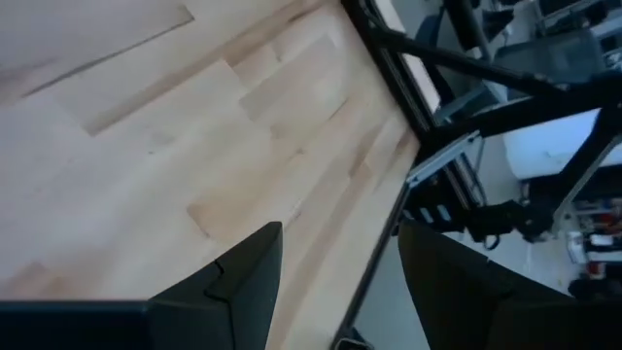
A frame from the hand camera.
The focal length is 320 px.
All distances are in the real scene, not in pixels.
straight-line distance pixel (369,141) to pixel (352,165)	6.7 cm
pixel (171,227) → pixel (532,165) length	469.6 cm
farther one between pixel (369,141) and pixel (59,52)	pixel (369,141)
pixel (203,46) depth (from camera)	32.0 cm
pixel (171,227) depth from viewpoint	26.5 cm
